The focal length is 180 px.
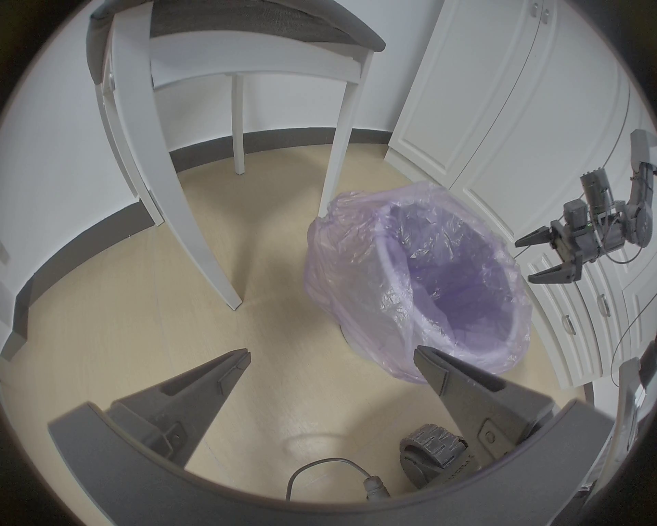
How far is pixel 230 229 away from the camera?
42.8 centimetres

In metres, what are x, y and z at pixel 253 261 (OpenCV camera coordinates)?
(-0.171, -0.005, 0.392)

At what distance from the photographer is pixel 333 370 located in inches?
11.93

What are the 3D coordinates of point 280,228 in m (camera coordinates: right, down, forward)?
(-0.127, -0.093, 0.460)

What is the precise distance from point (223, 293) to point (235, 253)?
16.0 centimetres

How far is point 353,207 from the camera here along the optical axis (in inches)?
7.80

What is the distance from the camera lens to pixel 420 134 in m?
0.631

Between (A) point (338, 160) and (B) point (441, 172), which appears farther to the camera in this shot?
(B) point (441, 172)

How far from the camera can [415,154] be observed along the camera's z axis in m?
0.696

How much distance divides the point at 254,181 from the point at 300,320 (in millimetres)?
493

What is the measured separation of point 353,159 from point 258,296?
0.774 m

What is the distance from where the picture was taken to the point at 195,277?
0.341 meters

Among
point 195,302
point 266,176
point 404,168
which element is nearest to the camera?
point 195,302

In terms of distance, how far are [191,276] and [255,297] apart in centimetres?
16.2

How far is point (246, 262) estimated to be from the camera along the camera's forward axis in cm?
38.8

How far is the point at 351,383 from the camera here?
29.4 centimetres

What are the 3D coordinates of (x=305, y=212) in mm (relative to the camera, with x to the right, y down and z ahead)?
(-65, -151, 512)

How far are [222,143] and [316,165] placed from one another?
1.298ft

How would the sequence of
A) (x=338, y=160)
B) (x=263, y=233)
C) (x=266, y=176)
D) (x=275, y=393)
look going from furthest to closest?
(x=266, y=176) → (x=263, y=233) → (x=338, y=160) → (x=275, y=393)

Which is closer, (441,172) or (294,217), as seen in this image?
(294,217)

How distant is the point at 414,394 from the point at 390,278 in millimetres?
330

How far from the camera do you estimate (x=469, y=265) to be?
0.237 metres
